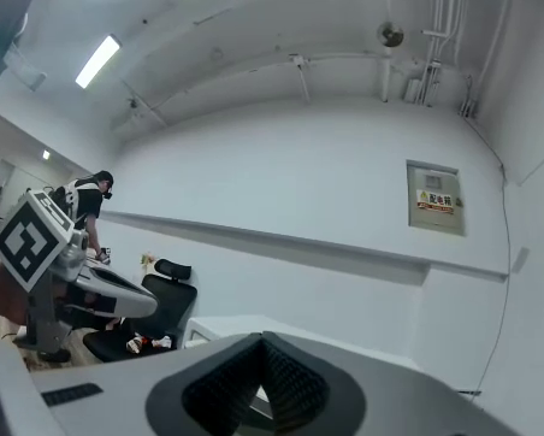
hey which is further back, point [380, 260] or point [179, 140]
=> point [179, 140]
Check which of point [159, 123] and point [361, 312] is farther from the camera.
=> point [159, 123]
What is the depth value of point [217, 214]? Measure in centimeters. A rough figure will do. Digits only.
=> 161
Give me the direct distance from point [217, 214] to point [179, 140]. Measure in centimeters. A rough figure will do. Digits only.
=> 159
What depth would a depth sensor at the camera report for point [300, 129]? Measure in centimeters. A rough figure will do. Digits only.
=> 172
Say the depth of point [201, 255]. Measure in centimeters. A rough figure will do. Digits only.
=> 165
How far are point [201, 255] and point [300, 129] from each other? Measure in centimeters. A rough figure will do. Digits only.
=> 156
